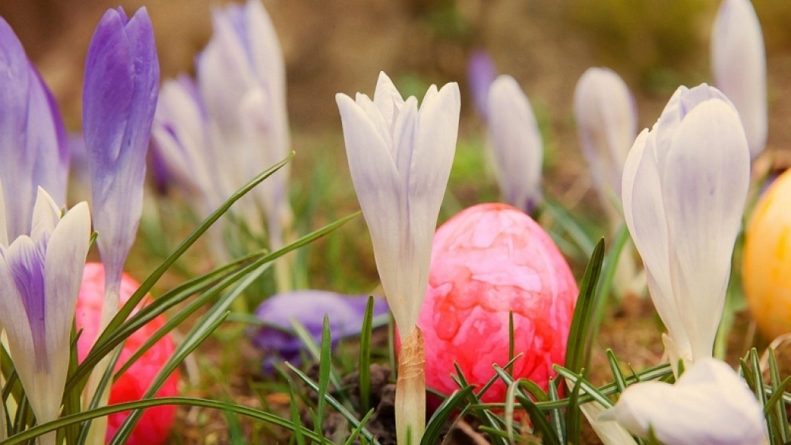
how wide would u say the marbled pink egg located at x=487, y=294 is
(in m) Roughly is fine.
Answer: Around 0.04 metres, I'd say.
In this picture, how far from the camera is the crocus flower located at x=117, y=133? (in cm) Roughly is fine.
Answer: It's 29 centimetres away.
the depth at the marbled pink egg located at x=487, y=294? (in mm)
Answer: Maybe 327 millimetres.
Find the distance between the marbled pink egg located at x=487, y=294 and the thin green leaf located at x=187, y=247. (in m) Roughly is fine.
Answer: Roughly 0.08 metres in a straight line.
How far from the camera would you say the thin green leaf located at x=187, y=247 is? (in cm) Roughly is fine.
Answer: Depth: 30 centimetres.
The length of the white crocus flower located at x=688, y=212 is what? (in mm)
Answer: I'd say 60 millimetres.
